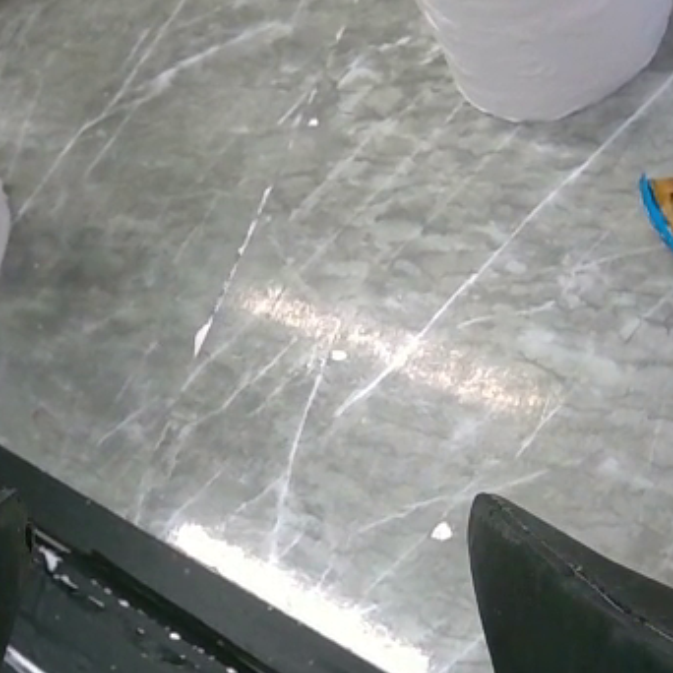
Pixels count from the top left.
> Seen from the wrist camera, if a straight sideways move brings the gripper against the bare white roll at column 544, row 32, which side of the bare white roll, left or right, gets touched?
left
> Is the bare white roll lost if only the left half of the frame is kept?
yes
